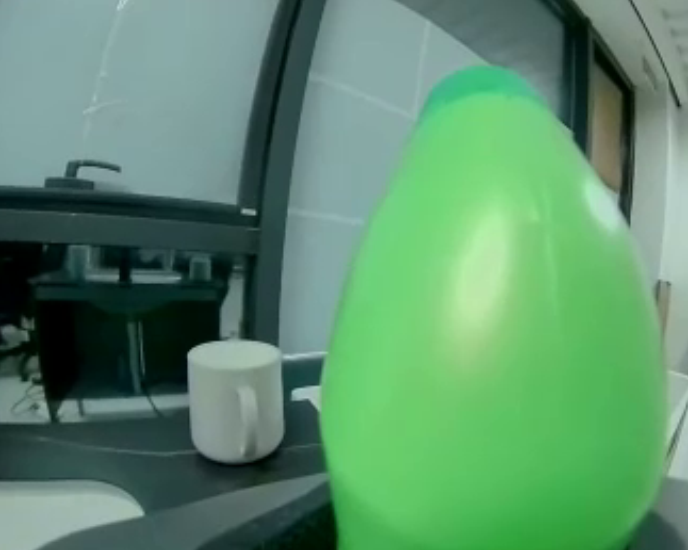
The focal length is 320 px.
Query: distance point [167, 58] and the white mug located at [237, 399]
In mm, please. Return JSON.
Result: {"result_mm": 843}
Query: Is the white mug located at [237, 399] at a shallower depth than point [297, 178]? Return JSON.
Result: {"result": true}
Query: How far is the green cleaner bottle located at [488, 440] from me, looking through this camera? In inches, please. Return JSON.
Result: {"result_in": 1.9}
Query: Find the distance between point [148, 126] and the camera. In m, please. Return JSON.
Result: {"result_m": 0.707}
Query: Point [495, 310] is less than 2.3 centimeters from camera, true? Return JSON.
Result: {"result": false}
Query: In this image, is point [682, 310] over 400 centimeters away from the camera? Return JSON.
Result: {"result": false}
